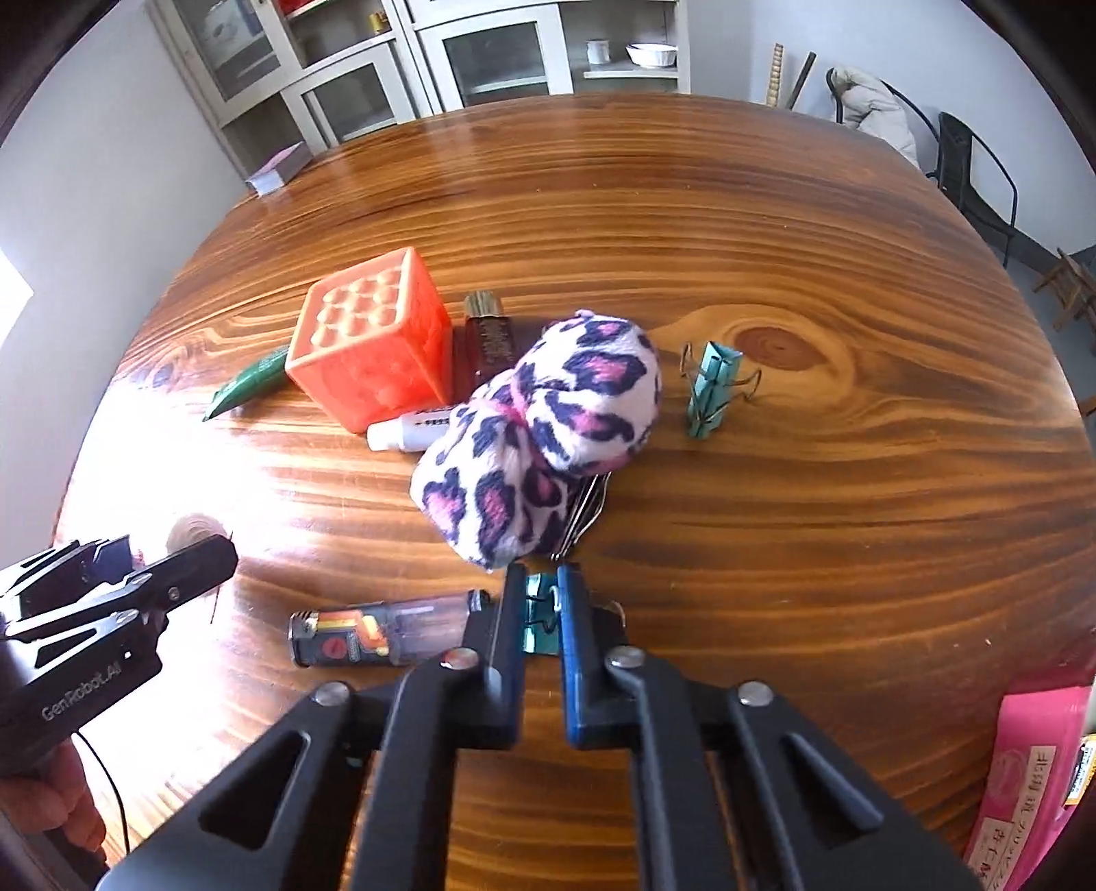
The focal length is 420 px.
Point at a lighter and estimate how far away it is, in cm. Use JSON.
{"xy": [384, 633], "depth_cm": 12.8}
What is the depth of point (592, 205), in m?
0.229
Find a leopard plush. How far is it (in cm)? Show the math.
Position in the image: (540, 438)
Edges: (440, 532), (654, 348)
Span in pixels = √((654 − 440)² + (532 − 348)²) = 282 px
True span ≈ 8.3 cm
Depth = focal length × true span / span in pixels = 420 × 8.3 / 282 = 12.4 cm
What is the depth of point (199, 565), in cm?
11.5
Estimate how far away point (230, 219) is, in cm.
40.3
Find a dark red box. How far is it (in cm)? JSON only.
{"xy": [490, 336], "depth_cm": 15.9}
